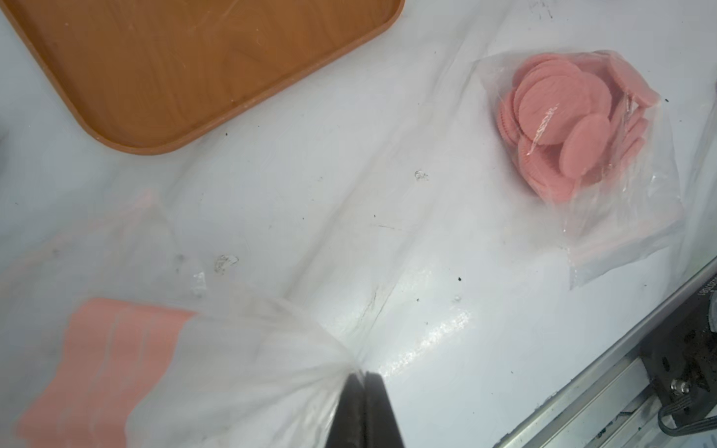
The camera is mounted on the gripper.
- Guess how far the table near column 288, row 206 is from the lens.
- 20.7 centimeters
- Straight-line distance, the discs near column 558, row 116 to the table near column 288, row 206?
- 18.9 centimeters
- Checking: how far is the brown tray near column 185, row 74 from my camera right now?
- 19.8 centimeters
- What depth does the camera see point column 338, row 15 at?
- 22.5 centimeters
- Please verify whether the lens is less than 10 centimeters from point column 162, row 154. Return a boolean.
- False
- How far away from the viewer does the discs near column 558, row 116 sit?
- 21.8 centimeters
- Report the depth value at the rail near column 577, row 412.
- 24.5 centimeters
